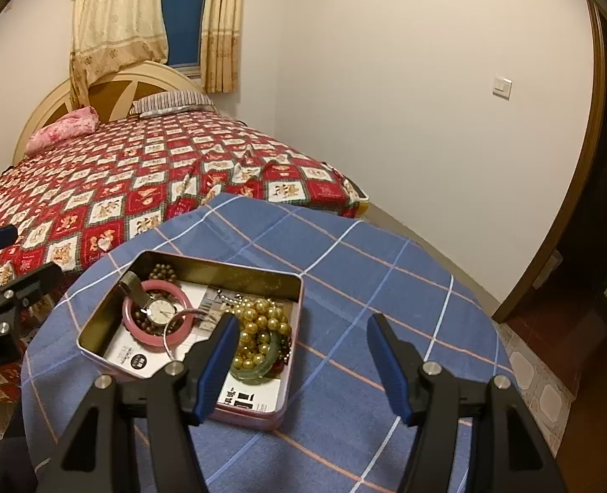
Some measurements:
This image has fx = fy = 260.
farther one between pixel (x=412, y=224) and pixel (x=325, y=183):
pixel (x=412, y=224)
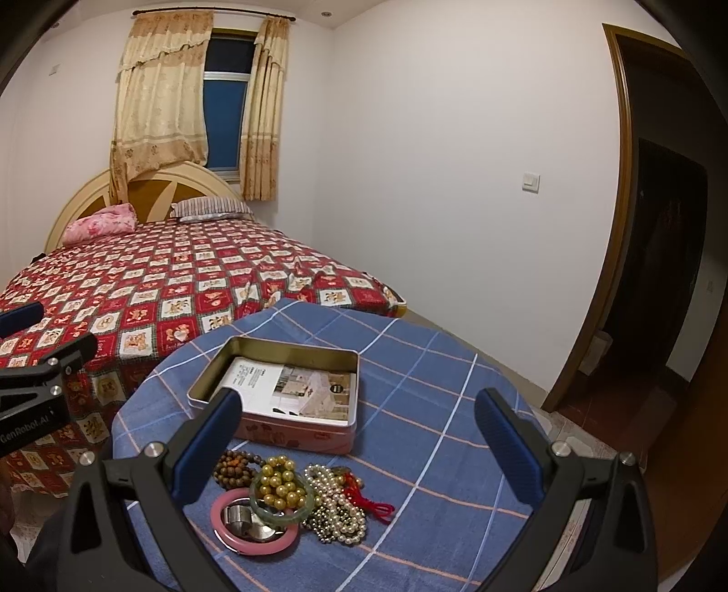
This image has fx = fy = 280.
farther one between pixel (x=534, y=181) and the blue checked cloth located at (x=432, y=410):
pixel (x=534, y=181)
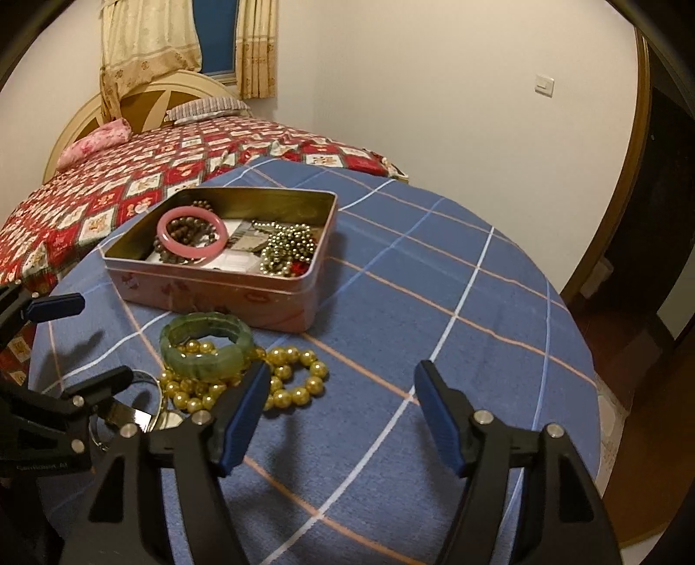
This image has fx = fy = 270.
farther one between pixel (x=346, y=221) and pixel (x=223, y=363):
pixel (x=346, y=221)
